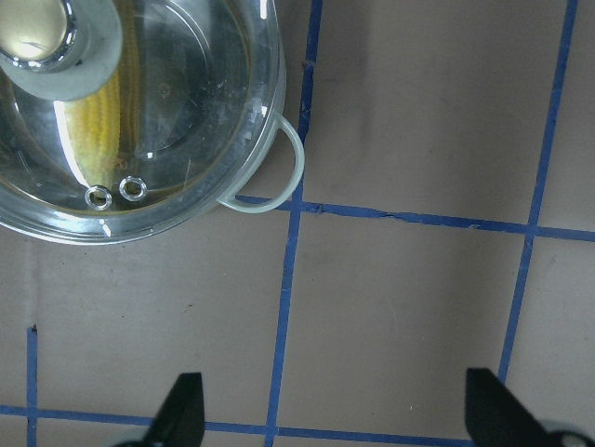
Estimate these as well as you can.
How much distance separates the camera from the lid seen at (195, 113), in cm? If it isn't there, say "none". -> 36.0 centimetres
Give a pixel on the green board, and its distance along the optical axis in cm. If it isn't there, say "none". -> none
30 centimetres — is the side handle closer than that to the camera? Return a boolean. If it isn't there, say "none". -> false
